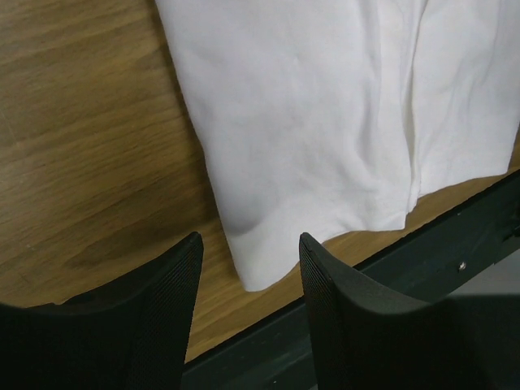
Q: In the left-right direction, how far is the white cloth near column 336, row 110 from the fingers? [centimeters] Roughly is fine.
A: right 4
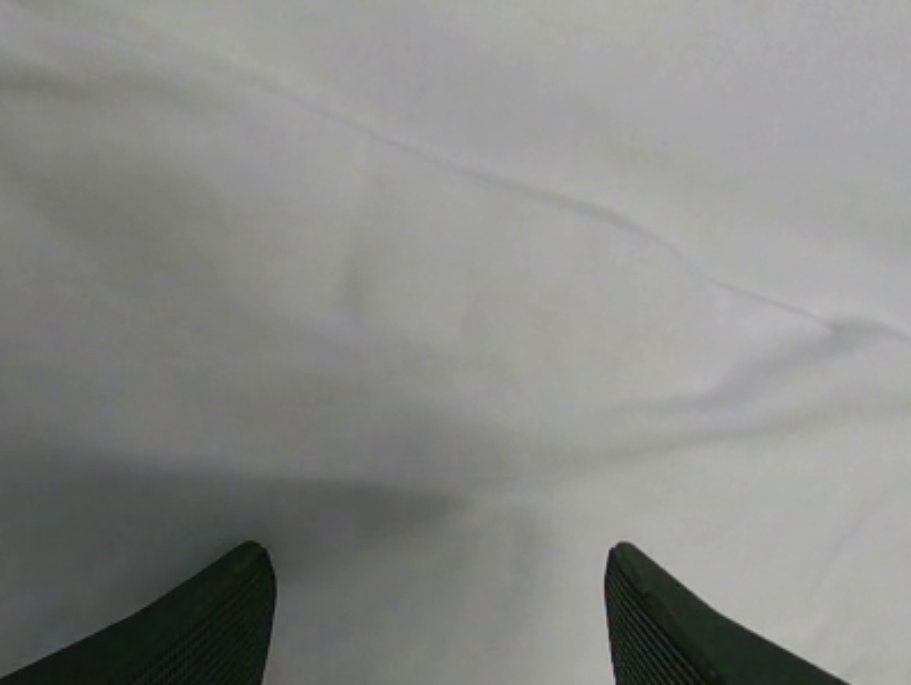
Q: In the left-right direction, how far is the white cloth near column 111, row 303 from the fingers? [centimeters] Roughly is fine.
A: left 5
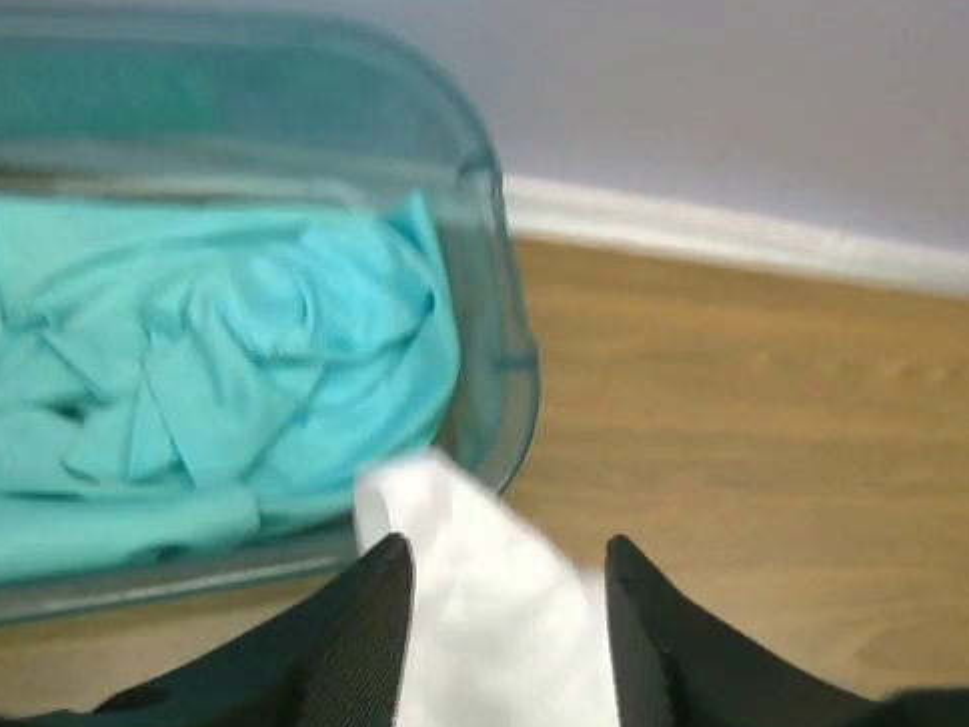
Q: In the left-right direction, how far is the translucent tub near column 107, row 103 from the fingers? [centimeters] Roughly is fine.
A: left 19
